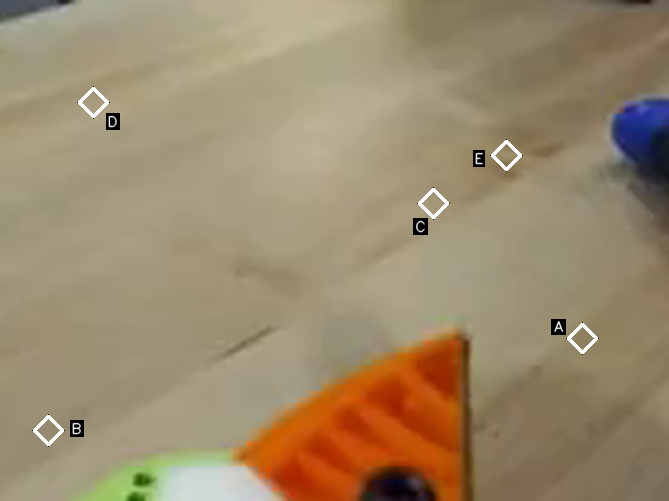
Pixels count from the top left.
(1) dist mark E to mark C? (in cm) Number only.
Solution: 6.6
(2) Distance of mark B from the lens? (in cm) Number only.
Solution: 41.6
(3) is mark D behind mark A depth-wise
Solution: yep
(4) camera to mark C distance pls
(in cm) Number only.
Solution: 55.8
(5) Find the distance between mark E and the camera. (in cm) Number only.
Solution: 60.1
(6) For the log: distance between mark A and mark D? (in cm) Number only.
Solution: 30.2
